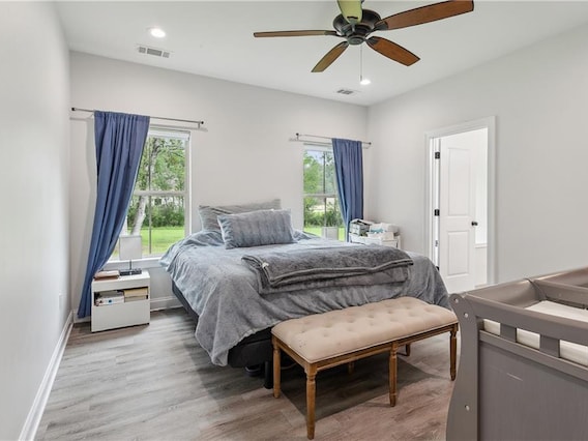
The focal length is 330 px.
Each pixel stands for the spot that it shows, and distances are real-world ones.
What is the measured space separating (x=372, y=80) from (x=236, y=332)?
11.3ft

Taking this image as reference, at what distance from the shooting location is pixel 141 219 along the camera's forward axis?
374 cm

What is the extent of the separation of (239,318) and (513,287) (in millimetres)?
1417

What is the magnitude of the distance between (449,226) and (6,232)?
14.7 ft

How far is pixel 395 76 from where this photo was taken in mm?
3930

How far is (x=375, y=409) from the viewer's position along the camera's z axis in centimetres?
190

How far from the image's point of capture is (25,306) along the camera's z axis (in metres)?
1.63

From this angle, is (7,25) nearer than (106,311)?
Yes

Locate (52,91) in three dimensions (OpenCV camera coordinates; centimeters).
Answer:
(-174, -93, 233)

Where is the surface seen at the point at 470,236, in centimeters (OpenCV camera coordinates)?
(247, 22, 460)

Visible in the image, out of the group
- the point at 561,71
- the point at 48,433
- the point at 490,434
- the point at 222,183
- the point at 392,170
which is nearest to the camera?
the point at 490,434

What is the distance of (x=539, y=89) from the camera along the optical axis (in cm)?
313

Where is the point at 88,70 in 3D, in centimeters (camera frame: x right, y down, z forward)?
(-211, -153, 332)

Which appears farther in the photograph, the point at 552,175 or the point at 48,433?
the point at 552,175

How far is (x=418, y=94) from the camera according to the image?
14.3ft

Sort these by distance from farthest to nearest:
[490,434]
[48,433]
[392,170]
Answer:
1. [392,170]
2. [48,433]
3. [490,434]

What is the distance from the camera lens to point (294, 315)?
82.9 inches

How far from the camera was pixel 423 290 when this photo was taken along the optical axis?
2689 mm

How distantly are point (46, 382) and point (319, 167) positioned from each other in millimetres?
3959

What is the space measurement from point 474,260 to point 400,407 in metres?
3.40

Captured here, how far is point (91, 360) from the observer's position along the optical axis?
249cm

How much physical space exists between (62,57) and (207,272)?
2.29 meters
